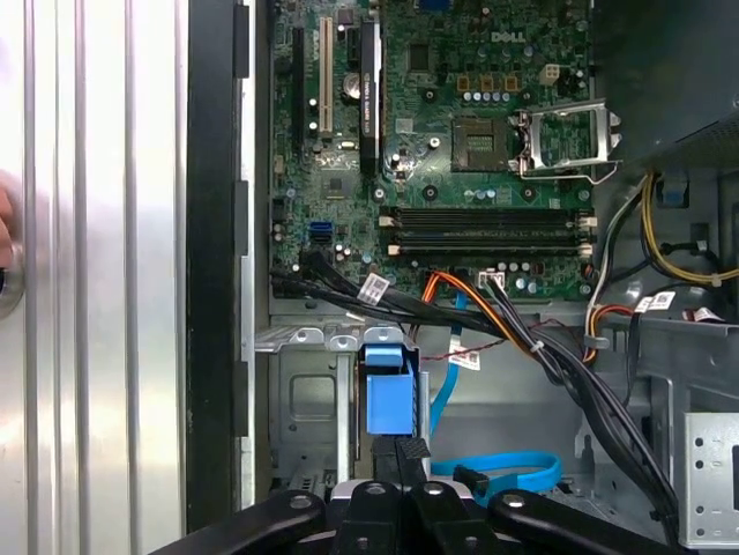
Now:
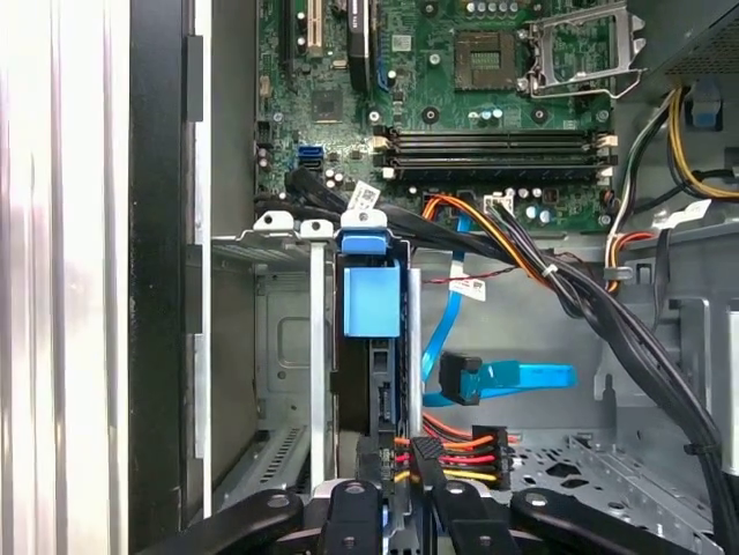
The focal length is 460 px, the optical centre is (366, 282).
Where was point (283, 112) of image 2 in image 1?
[295, 188]
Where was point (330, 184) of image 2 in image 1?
[340, 257]
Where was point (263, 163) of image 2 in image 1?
[278, 238]
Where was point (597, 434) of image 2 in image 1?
[578, 478]
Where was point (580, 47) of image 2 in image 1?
[564, 133]
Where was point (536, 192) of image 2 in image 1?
[525, 266]
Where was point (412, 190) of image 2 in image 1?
[414, 263]
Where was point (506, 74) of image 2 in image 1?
[498, 156]
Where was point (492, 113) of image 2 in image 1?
[486, 194]
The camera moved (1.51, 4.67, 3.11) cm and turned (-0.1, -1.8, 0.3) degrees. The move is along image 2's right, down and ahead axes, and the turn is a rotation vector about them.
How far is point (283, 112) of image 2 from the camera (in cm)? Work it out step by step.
In image 1: (295, 188)
Lens distortion: small
Corrected for the turn = (295, 188) rotated by (0.1, 1.8, -0.3) degrees = (309, 188)
Shift in y = 188 - 112 = 76 px
Pixels from centre = 188 - 282 = -94 px
Depth = (focal length × move down - pixels from centre × move ahead) / shift = (460 × 4.67 - (-94) × 3.11) / 76 = (2148.2 - (-292.34)) / 76 = 2440.54 / 76 = 32.1 cm
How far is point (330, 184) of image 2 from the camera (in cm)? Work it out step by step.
In image 1: (340, 257)
Lens distortion: small
Corrected for the turn = (340, 257) rotated by (0.1, 1.8, -0.3) degrees = (354, 256)
Shift in y = 256 - 184 = 72 px
Pixels from centre = 256 - 282 = -26 px
Depth = (focal length × move down - pixels from centre × move ahead) / shift = (460 × 4.67 - (-26) × 3.11) / 72 = (2148.2 - (-80.86)) / 72 = 2229.06 / 72 = 31.0 cm
